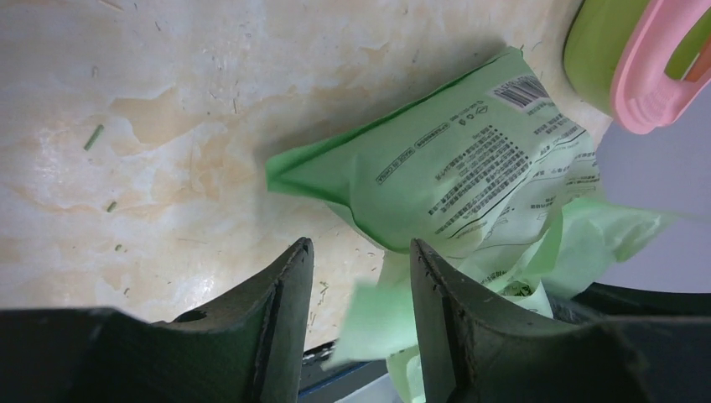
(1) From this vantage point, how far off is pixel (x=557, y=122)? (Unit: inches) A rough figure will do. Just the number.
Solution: 8
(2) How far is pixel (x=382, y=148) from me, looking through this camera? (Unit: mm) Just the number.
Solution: 205
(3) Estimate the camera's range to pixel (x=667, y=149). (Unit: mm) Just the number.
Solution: 688
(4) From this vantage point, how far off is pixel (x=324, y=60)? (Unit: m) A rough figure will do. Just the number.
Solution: 0.23
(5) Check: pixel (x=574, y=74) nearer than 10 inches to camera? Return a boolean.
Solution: false
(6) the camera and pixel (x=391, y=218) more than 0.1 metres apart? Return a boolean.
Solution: true
